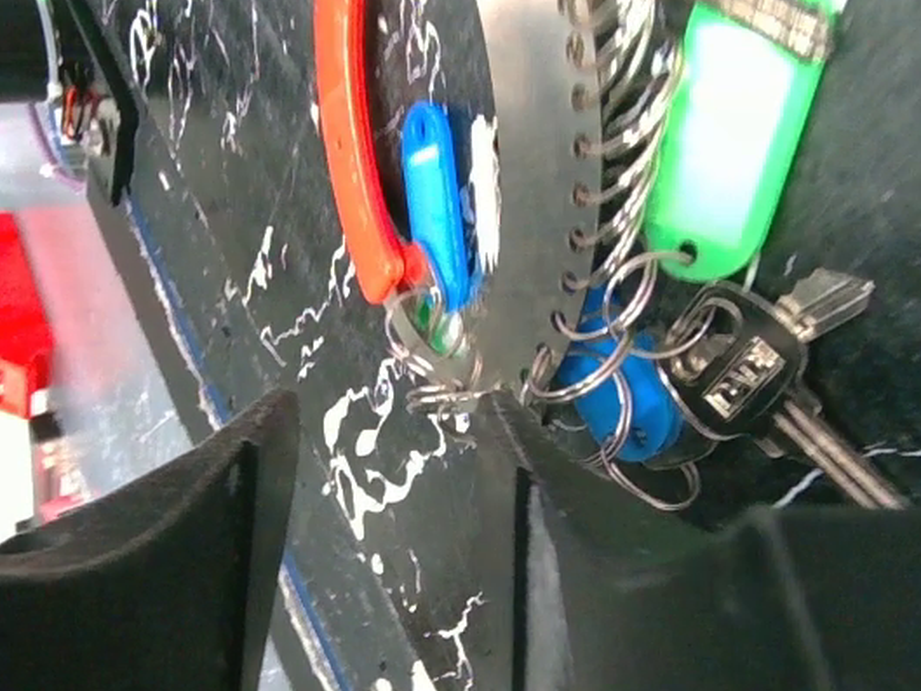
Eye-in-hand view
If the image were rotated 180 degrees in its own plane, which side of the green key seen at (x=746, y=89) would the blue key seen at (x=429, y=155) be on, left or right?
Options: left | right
right
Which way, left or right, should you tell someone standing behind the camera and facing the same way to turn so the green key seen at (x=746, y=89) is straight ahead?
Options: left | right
right
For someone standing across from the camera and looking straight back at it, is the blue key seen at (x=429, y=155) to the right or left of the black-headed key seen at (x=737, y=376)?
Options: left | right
right
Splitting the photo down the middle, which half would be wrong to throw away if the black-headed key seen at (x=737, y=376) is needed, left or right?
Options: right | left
right
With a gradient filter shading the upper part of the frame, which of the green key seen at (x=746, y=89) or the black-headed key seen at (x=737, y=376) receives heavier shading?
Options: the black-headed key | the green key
the green key
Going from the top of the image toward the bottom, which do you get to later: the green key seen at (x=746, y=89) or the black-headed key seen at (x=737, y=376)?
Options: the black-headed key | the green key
the black-headed key
